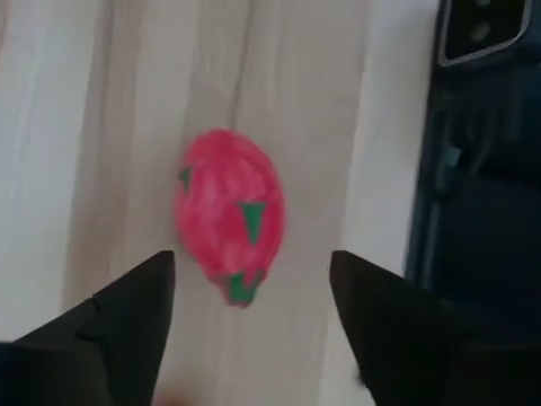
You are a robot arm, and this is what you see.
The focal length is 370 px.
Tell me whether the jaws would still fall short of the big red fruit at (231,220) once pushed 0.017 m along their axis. Yes
